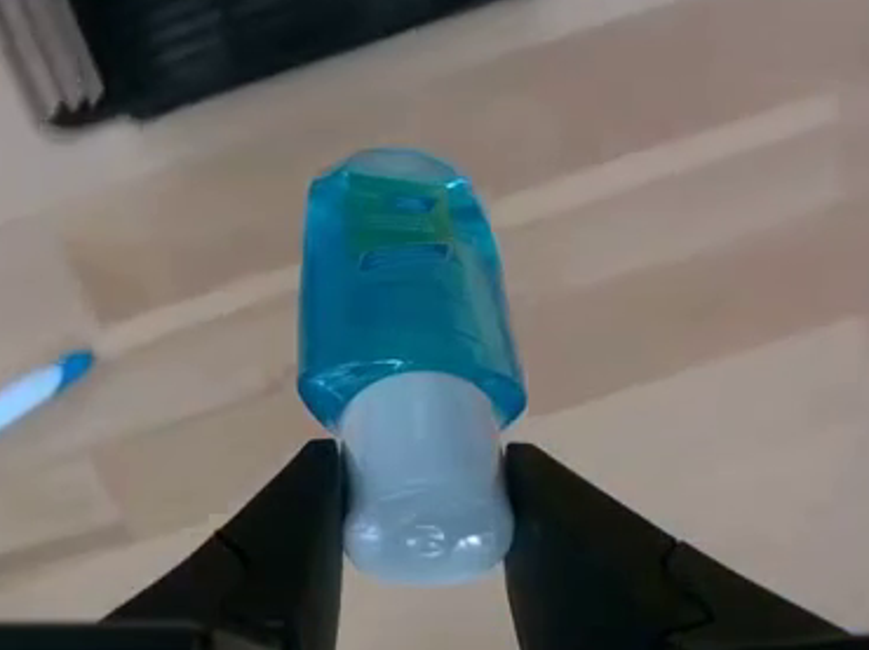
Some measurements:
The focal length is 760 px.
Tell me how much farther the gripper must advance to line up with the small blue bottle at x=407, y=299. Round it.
2 centimetres more.
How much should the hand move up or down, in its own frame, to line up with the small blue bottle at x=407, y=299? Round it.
It's 2 centimetres up in the gripper's frame.
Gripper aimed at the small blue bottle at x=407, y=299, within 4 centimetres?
Yes
